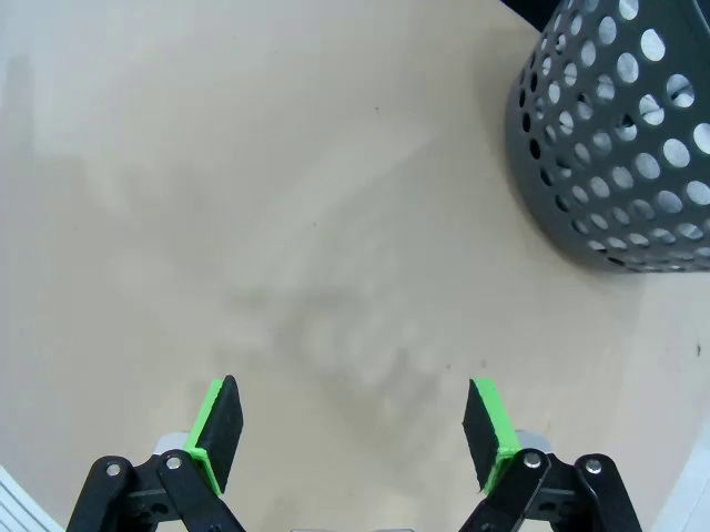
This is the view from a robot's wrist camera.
Say which is more distant from the camera: the surface at column 537, row 309 or the surface at column 590, row 115.
A) the surface at column 590, row 115
B) the surface at column 537, row 309
B
does the dark perforated basket located at column 621, row 145 sit further than 0.08 meters away from the lens
A) Yes
B) No
A
How do the surface at column 198, row 401 and the surface at column 600, row 280 compare, which is closer to the camera?
A) the surface at column 198, row 401
B) the surface at column 600, row 280
A
Camera-to-surface at column 178, row 216 range?
A) 0.142 meters
B) 0.235 meters
C) 0.645 meters
D) 0.389 meters
B
